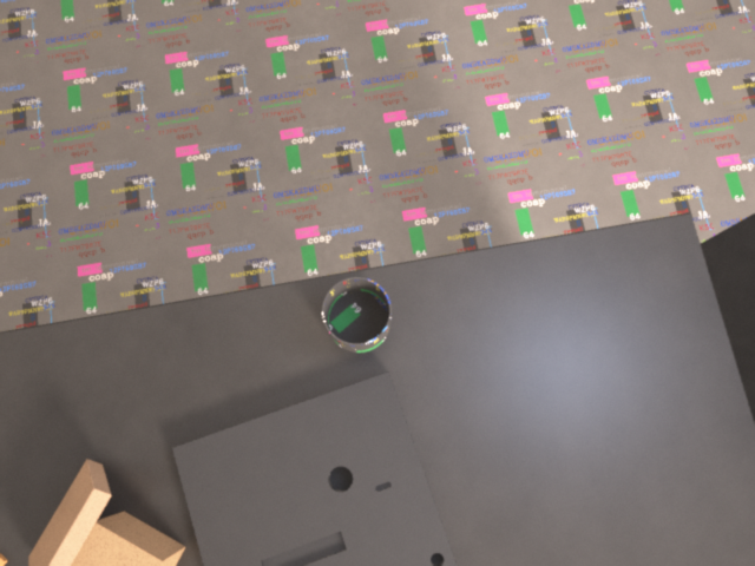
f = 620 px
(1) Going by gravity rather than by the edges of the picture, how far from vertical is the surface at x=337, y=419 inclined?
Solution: Approximately 90°
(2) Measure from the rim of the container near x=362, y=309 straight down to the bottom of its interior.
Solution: Approximately 4.8 centimeters
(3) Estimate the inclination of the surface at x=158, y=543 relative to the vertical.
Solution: Approximately 0°
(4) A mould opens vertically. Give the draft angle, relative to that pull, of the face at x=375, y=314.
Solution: Approximately 90°
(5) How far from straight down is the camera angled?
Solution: Approximately 13°
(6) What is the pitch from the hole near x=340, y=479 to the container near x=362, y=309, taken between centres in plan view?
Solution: Approximately 13.7 centimeters
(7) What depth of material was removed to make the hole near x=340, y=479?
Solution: Approximately 1.5 centimeters
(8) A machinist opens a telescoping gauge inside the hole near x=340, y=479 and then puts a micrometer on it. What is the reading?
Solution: Approximately 2.1 centimeters
